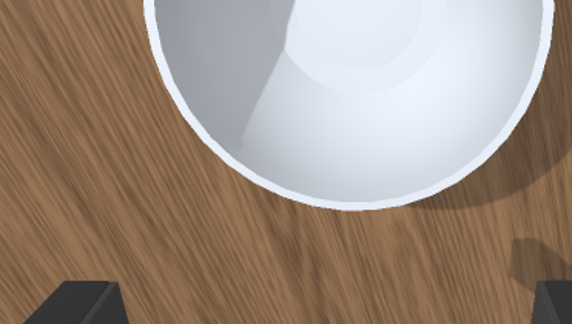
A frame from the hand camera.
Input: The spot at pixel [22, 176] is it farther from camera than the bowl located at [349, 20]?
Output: yes
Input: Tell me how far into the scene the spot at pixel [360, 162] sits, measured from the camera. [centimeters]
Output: about 20.9 centimeters
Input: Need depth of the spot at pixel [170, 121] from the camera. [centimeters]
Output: about 24.6 centimeters
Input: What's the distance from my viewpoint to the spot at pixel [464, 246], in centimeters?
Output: about 24.4 centimeters
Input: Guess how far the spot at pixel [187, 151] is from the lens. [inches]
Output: about 9.8 inches
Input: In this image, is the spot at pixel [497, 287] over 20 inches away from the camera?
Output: no
